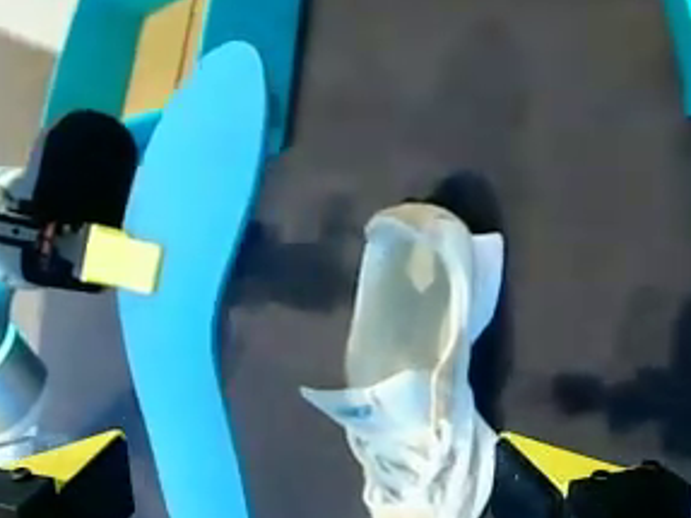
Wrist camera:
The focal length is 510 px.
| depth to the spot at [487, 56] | 17.1 inches |
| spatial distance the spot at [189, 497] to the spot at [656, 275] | 13.7 inches |
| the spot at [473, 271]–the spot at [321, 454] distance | 9.6 inches |
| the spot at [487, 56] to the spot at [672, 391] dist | 13.0 inches |
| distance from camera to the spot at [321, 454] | 18.7 inches |
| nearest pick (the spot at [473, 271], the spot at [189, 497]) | the spot at [189, 497] |
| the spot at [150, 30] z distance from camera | 29.3 inches |
